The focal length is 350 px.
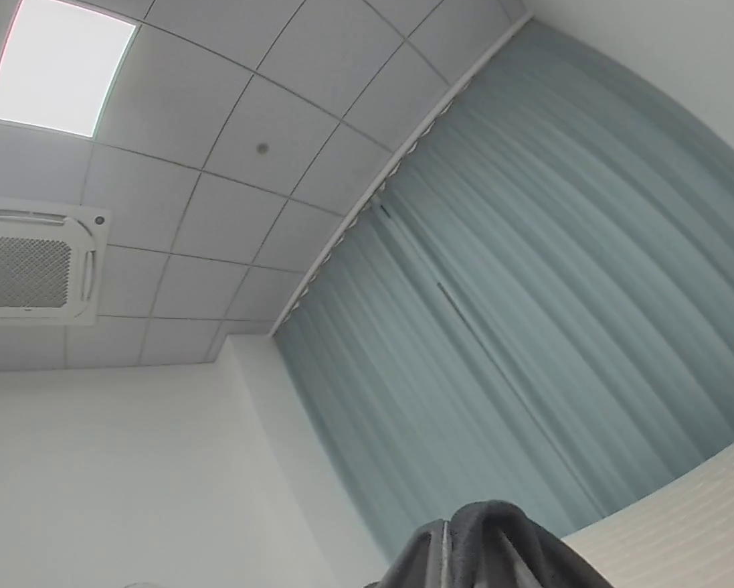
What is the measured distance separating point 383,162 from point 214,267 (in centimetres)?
140.9

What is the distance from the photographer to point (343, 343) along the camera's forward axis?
268.5cm

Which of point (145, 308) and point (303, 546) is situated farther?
point (145, 308)

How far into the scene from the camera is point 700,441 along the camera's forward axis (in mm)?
1004

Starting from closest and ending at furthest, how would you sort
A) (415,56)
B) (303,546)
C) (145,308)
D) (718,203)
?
(718,203) → (415,56) → (303,546) → (145,308)

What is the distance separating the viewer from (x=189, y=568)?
1.872 meters

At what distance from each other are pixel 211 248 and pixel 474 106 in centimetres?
198.0

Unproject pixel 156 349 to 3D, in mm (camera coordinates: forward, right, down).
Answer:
(2769, -1783, 408)

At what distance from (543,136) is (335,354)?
6.906ft

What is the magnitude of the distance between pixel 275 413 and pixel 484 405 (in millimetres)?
1744

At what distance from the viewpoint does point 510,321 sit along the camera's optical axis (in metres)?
1.775

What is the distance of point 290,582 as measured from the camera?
208.1cm

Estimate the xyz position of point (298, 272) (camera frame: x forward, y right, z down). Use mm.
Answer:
(2945, -568, -183)

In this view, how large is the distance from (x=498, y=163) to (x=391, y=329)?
1267mm

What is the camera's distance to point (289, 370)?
3166 mm

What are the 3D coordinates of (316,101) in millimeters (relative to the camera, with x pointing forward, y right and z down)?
(1931, -321, -1102)

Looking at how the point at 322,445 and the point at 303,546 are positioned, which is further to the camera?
the point at 322,445

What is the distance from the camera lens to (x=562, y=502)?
141.5 cm

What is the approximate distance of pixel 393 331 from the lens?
234.9cm

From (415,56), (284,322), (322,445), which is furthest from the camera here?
(284,322)

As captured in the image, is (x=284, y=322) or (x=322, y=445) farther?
(x=284, y=322)

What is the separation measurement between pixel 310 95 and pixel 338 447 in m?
2.441

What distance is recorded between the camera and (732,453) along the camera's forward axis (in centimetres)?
69.7
